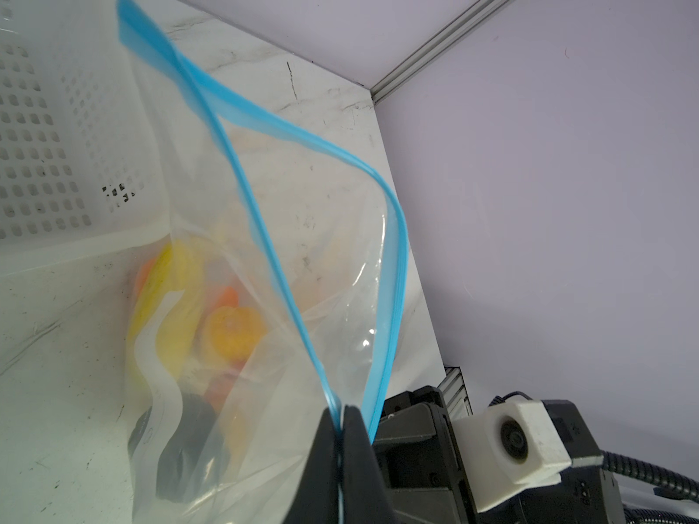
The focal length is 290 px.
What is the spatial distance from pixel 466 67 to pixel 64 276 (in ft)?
2.584

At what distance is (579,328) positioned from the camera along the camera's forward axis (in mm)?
609

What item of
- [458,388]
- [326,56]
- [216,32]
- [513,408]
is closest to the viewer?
[513,408]

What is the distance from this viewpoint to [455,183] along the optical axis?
28.16 inches

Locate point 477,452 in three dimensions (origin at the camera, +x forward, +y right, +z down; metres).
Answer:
(0.179, 0.076, 0.106)

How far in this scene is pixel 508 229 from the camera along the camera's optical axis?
0.662 m

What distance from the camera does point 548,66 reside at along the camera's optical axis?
0.581 metres

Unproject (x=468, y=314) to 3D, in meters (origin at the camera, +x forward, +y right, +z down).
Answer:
(0.742, 0.294, 0.121)

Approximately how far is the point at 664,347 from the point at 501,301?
26.5cm

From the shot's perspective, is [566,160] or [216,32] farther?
[566,160]

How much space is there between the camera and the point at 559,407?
0.541ft

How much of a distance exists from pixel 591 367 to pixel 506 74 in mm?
590

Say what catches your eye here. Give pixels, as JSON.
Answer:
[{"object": "light-blue zipper", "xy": [248, 200]}]

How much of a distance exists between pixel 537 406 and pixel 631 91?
0.632 meters

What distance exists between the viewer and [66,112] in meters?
0.280

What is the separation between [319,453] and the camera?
0.242 feet

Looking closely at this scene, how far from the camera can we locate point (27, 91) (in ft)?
0.874

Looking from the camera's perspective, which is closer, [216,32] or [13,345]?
[13,345]
